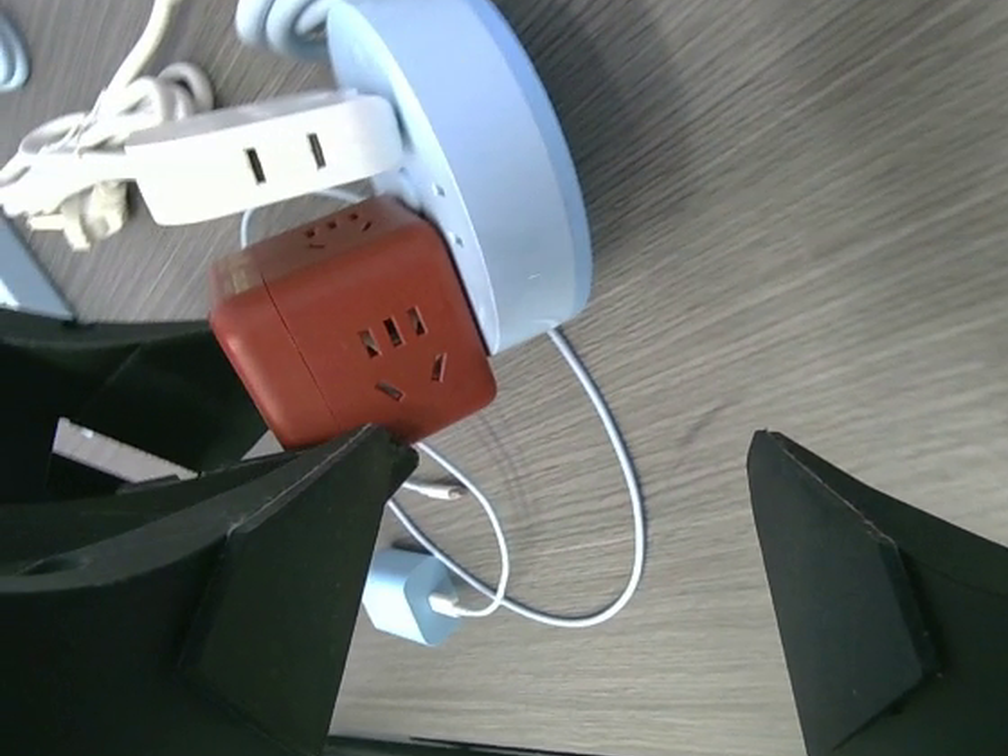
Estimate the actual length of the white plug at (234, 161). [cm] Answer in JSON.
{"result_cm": 5.3}

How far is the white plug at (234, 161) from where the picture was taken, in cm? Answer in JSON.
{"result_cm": 14.4}

